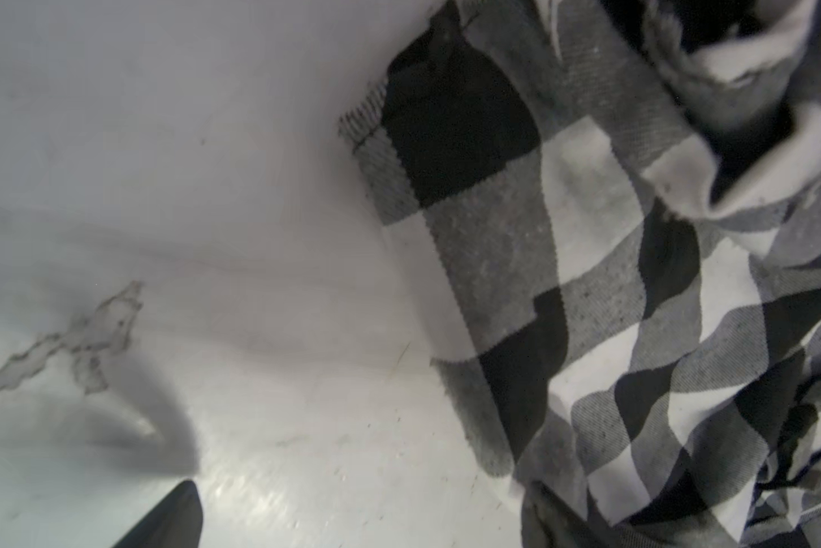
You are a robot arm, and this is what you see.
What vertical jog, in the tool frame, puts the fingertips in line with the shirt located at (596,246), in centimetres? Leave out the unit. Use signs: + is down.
-4.6
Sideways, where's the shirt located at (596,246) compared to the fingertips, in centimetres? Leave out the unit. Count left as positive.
-7.1
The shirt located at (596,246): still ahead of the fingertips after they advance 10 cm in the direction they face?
No
